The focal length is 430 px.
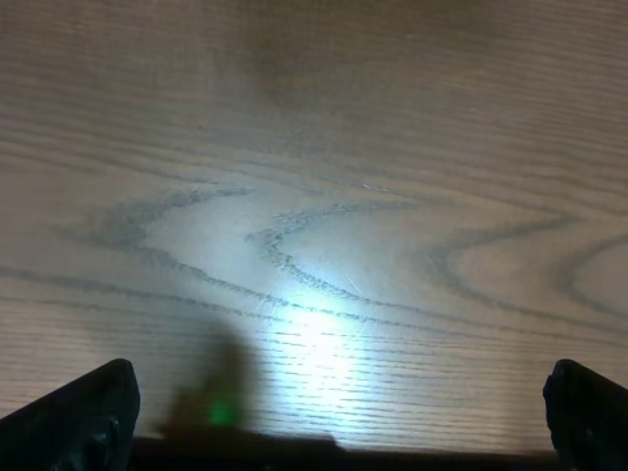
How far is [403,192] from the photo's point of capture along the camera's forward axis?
27.0 cm

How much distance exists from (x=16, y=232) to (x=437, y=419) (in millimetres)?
317

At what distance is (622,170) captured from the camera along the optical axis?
0.27m

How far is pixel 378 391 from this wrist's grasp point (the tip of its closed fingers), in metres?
0.24

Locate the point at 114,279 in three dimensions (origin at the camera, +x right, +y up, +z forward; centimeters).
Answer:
(-12.7, -2.8, 27.7)

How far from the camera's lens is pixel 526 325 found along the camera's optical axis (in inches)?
11.94

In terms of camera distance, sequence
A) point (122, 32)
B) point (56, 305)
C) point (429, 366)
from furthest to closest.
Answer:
point (429, 366) > point (56, 305) > point (122, 32)

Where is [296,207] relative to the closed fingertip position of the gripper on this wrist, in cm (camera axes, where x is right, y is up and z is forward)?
(-1.5, 5.2, 17.5)

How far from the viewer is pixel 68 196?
0.26 metres

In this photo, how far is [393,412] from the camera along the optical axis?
0.32m

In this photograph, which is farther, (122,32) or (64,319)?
(64,319)

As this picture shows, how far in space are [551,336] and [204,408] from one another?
0.26 m

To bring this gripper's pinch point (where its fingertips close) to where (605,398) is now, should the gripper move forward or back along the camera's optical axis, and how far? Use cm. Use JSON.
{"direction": "back", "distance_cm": 2.4}

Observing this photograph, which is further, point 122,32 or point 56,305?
point 56,305

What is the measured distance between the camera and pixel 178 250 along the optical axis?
10.79 inches

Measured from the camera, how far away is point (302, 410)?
1.027 ft

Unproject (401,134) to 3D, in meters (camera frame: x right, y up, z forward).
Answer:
(0.054, 0.063, 0.260)

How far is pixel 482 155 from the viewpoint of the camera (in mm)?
266

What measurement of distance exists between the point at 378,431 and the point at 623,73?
299 millimetres

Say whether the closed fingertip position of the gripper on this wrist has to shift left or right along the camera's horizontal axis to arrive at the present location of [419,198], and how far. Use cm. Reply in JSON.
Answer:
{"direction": "right", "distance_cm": 6.4}

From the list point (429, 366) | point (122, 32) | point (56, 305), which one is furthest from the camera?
point (429, 366)

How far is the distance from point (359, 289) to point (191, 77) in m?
0.17

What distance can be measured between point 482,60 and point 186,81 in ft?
0.57

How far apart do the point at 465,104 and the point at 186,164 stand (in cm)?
17.4

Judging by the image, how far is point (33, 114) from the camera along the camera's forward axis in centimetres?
24.7

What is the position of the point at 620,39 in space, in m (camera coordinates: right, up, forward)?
(0.189, 0.121, 0.249)

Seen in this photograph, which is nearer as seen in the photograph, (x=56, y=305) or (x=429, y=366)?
(x=56, y=305)
